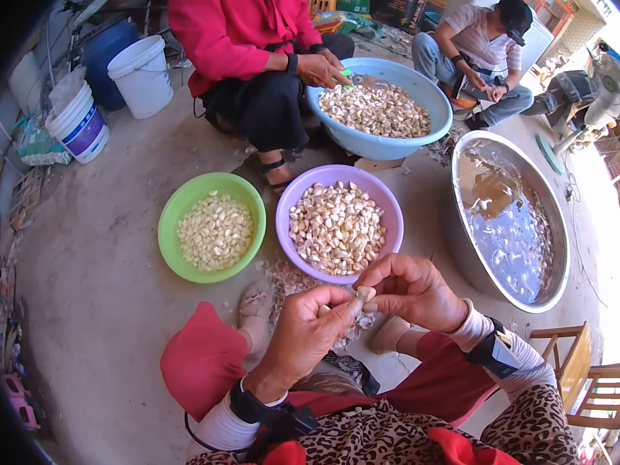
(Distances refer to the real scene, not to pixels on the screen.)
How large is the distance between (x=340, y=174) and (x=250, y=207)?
0.306 meters

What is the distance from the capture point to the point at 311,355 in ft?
0.645

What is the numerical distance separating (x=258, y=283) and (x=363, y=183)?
0.447m

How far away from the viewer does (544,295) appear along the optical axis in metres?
0.528

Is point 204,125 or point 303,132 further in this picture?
point 204,125

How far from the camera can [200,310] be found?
15.32 inches

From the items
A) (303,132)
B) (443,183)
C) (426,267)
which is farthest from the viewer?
(443,183)

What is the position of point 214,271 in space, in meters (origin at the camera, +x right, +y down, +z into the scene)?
(-0.285, 0.112, 0.655)

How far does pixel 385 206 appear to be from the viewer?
2.348 feet

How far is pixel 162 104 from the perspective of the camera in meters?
0.919

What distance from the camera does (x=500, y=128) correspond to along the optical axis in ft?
3.379

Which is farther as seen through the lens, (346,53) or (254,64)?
(346,53)

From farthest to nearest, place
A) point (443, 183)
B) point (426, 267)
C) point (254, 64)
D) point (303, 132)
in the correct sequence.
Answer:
point (443, 183)
point (303, 132)
point (254, 64)
point (426, 267)

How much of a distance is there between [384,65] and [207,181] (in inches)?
31.00

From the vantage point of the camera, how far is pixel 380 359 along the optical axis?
632mm

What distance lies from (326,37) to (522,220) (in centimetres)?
99.7

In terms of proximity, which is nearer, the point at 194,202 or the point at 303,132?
the point at 303,132

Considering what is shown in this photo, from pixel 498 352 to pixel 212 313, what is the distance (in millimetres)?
468

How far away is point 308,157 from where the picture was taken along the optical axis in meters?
0.859

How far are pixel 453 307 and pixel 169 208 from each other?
75.0cm

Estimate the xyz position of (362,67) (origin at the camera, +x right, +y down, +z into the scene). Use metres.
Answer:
(0.189, -0.649, 0.752)

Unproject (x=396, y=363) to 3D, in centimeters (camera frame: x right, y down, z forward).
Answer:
(26.0, 41.0, 62.4)

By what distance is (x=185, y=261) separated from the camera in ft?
2.111
